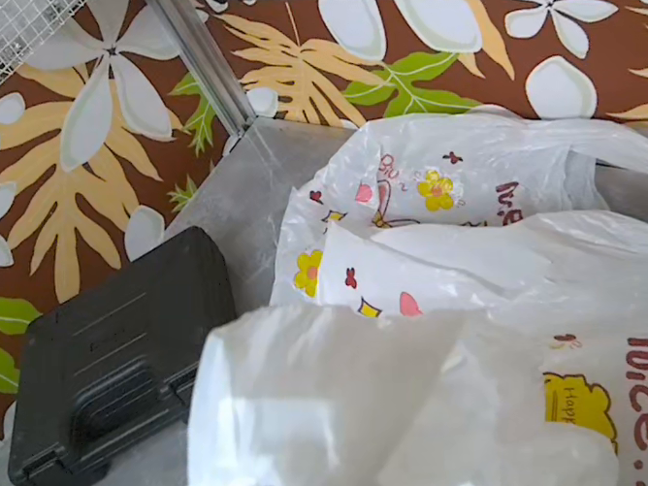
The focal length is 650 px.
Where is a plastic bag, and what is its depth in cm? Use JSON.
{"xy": [449, 170], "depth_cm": 63.2}
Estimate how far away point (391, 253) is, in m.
0.511
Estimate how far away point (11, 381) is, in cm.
77.9
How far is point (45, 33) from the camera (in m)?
0.582
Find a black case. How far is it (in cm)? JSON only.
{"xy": [113, 352], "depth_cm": 63.7}
